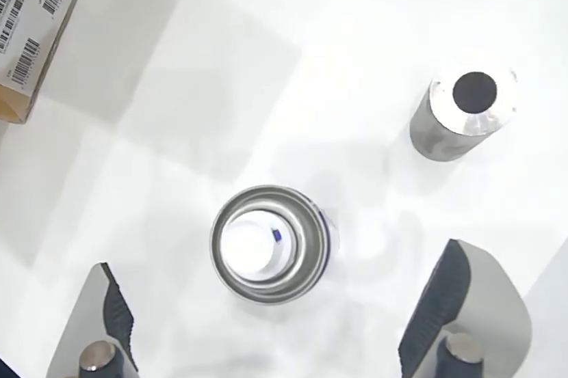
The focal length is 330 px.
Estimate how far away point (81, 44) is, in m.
0.24
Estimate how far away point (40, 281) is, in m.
0.25
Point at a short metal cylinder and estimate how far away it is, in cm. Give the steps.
Position in the image: (469, 99)
Opposite edges: (436, 76), (486, 137)
Size in the image = √((486 - 436)² + (137 - 76)²) = 79 px
Real size ≈ 3.4 cm
Distance = focal length × real size / size in the image = 330 × 3.4 / 79 = 14.2 cm
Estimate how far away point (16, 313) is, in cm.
26.0
